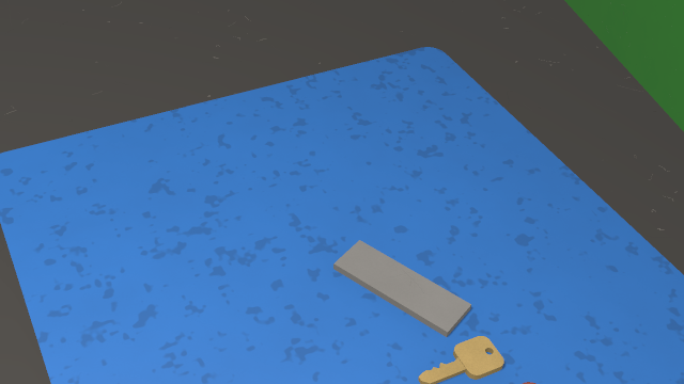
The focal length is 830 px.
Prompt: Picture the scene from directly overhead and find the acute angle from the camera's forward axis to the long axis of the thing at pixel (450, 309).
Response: 55°

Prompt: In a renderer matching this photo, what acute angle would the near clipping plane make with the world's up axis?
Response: 42°

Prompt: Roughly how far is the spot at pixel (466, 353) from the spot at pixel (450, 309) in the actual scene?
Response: 2.7 centimetres

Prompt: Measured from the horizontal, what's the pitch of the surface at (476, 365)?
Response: 0°

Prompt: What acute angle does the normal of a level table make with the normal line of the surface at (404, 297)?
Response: 0°

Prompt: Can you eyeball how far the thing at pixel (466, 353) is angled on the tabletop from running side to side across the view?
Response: 26°

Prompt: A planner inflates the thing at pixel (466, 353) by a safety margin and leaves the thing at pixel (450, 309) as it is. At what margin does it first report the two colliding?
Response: 0.8 centimetres

